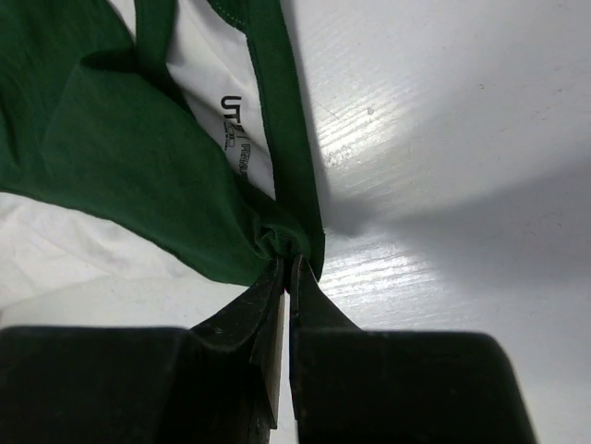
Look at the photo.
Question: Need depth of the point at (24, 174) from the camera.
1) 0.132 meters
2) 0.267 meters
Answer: 2) 0.267 meters

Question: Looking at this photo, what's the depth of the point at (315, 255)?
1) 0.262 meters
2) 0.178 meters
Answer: 2) 0.178 meters

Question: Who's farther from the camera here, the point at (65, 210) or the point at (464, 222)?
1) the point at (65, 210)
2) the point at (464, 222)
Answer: 1) the point at (65, 210)

